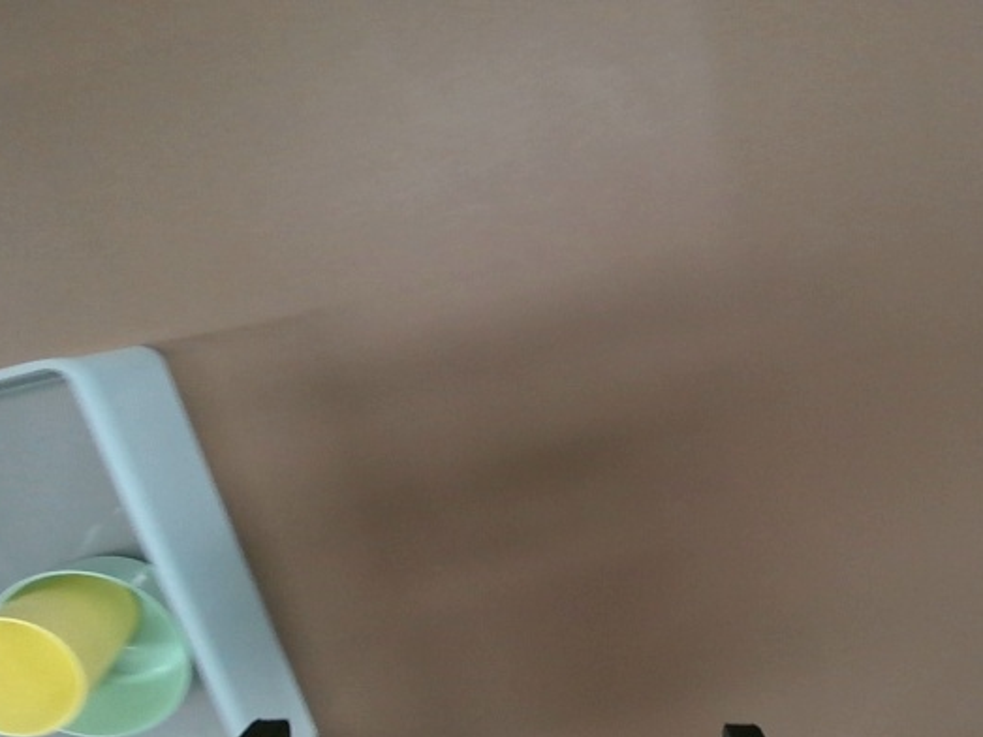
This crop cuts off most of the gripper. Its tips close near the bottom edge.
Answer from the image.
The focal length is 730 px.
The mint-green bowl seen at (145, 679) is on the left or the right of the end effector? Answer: left
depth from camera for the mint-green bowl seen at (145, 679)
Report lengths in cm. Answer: 46.8
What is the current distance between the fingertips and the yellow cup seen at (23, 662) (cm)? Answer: 36.7
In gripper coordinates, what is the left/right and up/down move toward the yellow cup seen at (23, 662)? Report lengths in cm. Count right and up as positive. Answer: (-28.2, -6.9)
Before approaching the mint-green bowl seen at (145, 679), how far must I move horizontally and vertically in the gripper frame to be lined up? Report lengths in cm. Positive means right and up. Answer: (-25.7, -10.7)
